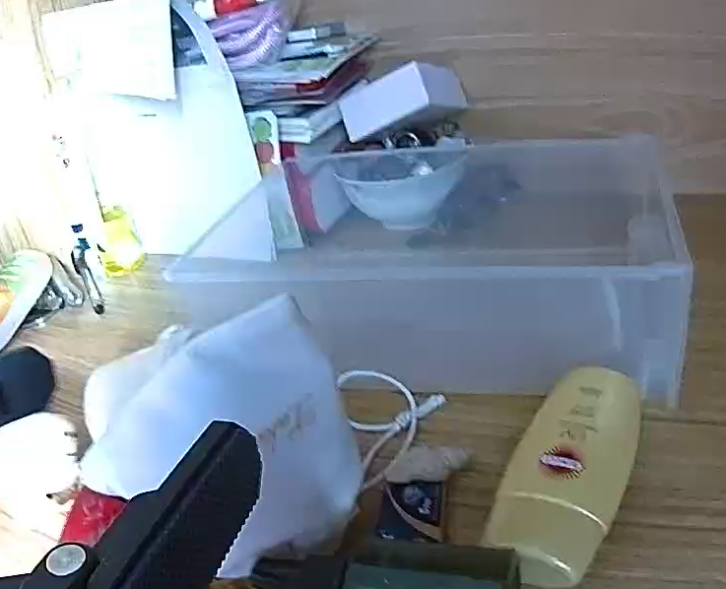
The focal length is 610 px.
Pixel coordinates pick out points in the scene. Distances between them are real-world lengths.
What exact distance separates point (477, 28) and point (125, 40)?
26.5cm

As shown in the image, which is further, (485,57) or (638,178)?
(485,57)

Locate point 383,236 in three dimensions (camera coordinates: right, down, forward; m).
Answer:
(0.015, -0.042, 0.446)

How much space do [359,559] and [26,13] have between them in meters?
0.53

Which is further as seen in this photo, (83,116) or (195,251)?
(83,116)

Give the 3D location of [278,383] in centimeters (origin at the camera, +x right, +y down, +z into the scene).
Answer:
(-3.2, 3.3, 22.5)

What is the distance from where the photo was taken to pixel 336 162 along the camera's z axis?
42.4cm

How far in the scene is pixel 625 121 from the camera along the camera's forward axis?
423mm

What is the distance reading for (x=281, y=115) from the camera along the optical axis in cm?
43.7

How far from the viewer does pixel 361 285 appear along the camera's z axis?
0.900 feet

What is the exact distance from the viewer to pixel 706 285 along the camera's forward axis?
328mm

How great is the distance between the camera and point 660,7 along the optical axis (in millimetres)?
366

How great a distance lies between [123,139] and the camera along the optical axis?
0.48 m

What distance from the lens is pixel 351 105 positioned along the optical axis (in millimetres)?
440

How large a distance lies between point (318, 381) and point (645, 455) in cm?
14.2

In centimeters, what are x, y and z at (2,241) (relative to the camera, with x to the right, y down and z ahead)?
(-33.1, -4.0, 48.2)

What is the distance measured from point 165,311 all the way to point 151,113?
15.5cm

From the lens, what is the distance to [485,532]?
211 millimetres

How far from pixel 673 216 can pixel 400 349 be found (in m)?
0.14

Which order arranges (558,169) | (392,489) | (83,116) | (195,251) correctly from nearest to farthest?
1. (392,489)
2. (195,251)
3. (558,169)
4. (83,116)

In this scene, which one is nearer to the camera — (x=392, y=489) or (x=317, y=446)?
(x=317, y=446)

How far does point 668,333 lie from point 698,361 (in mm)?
60

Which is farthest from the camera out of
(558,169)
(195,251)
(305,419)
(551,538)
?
(558,169)
